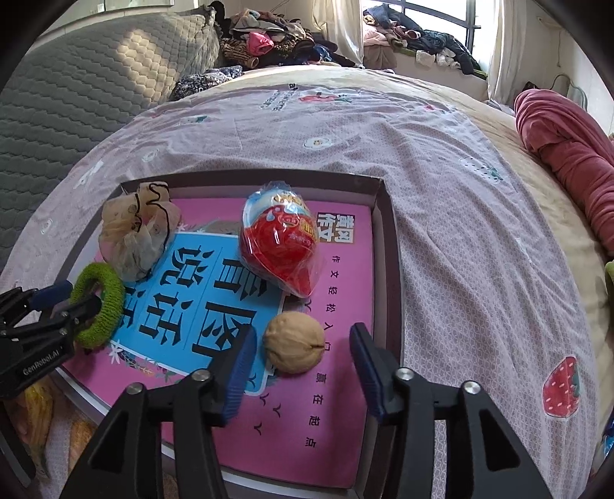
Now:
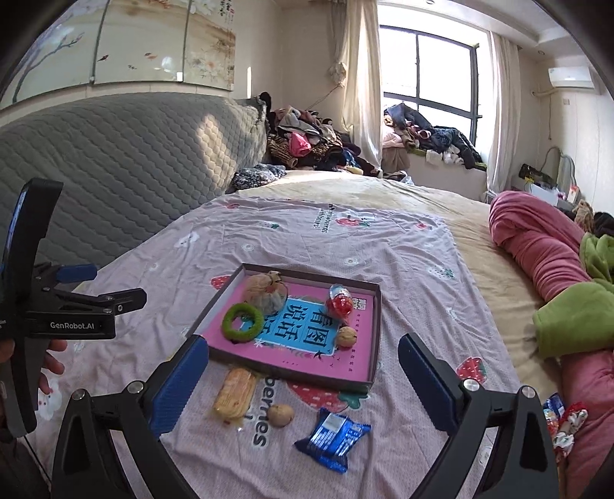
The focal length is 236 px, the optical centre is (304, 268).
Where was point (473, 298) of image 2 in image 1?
[541, 223]
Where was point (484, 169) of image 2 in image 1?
[484, 77]
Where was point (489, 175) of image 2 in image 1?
[491, 84]
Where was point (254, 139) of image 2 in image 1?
[200, 44]
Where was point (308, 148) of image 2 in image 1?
[270, 44]
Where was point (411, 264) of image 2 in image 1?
[432, 150]
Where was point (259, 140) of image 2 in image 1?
[208, 44]
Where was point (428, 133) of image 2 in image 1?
[417, 33]
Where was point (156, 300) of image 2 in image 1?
[34, 279]
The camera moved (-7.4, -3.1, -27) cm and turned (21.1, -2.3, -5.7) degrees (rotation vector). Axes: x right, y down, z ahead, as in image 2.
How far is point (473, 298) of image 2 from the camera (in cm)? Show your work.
In image 1: (541, 223)
Lens distortion: too large to triangulate
Depth ≈ 44.8 cm
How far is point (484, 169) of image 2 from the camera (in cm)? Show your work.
In image 1: (484, 77)
Lens distortion: too large to triangulate
Depth ≈ 204.7 cm
